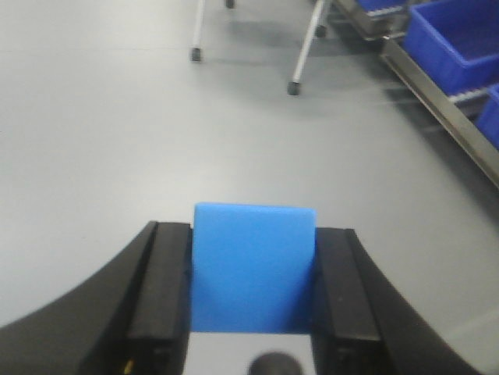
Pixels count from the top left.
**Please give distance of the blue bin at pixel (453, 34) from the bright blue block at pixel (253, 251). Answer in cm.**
220.7

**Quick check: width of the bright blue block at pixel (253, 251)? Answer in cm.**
3.2

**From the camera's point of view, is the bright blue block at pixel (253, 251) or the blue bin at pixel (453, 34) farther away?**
blue bin

